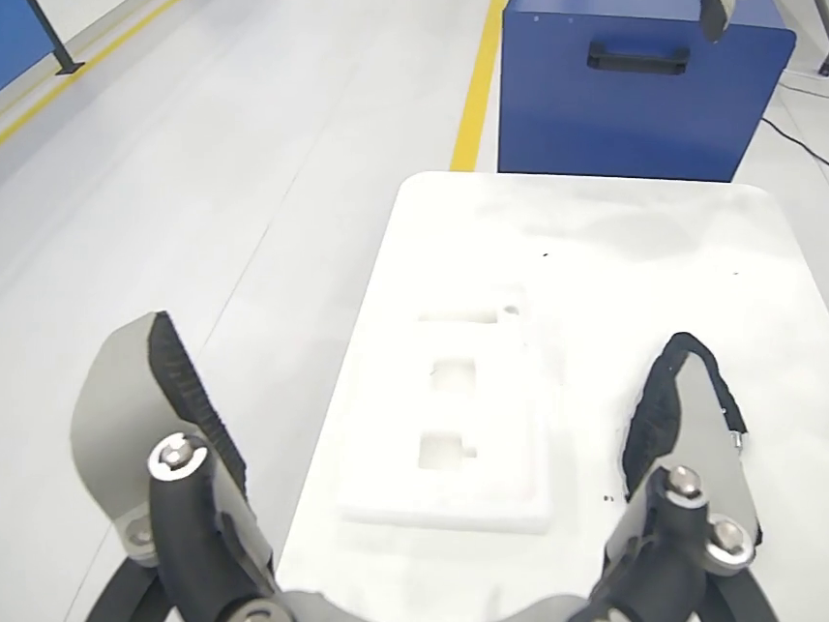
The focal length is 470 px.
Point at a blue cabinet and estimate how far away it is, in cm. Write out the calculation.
Pixel: (632, 103)
Edges: (501, 52), (786, 65)
Span in the image = √((786 - 501)² + (65 - 52)²) = 285 px
Physical span ≈ 40.9 cm
Depth = focal length · physical span / span in the image = 470 · 40.9 / 285 = 67.4 cm
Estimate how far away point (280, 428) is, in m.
1.207
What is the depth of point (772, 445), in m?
0.467
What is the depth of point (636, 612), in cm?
6.6
